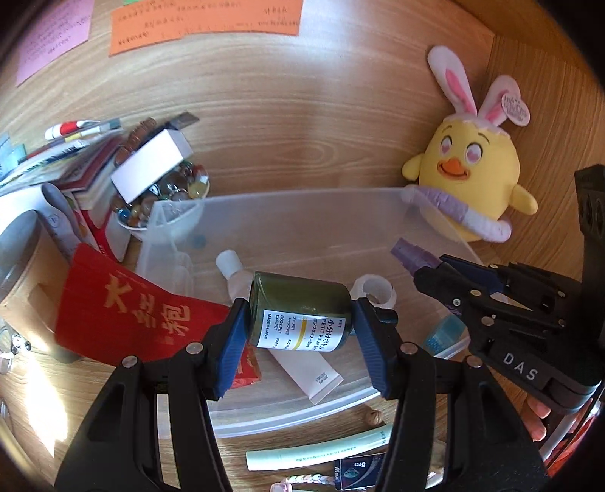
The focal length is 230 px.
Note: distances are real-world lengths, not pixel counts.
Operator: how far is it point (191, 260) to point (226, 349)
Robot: 147 millimeters.
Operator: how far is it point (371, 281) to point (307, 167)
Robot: 179 millimeters.
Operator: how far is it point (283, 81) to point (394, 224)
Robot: 205 millimeters.
